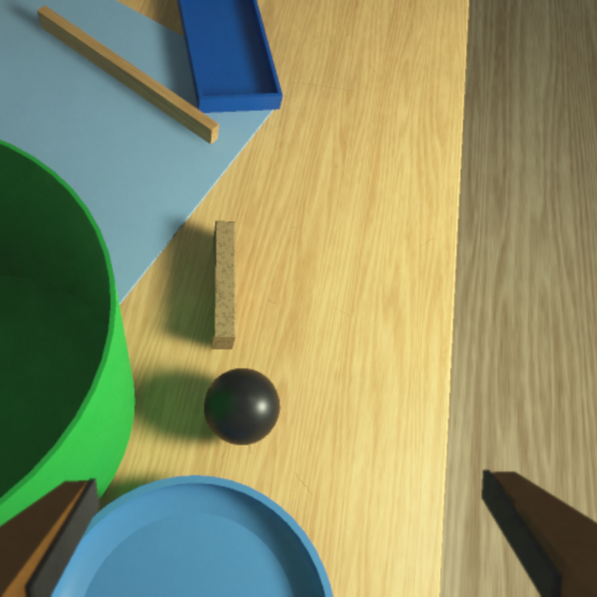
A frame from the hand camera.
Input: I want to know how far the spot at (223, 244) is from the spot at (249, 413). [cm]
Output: 11.5 centimeters
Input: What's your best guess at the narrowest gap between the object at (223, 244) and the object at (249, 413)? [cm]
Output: 2.0 centimeters
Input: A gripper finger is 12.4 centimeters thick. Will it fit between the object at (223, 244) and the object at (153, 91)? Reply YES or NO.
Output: NO
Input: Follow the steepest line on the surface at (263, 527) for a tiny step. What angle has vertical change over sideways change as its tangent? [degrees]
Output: 26 deg
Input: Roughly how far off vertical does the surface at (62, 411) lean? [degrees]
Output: 90 deg
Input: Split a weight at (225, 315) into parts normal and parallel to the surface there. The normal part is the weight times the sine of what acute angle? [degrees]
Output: 90 deg
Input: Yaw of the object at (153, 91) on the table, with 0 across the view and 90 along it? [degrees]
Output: 35 deg
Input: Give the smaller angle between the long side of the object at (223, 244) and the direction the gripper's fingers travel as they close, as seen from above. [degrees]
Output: 89 deg
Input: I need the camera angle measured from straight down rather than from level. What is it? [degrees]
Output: 28 deg
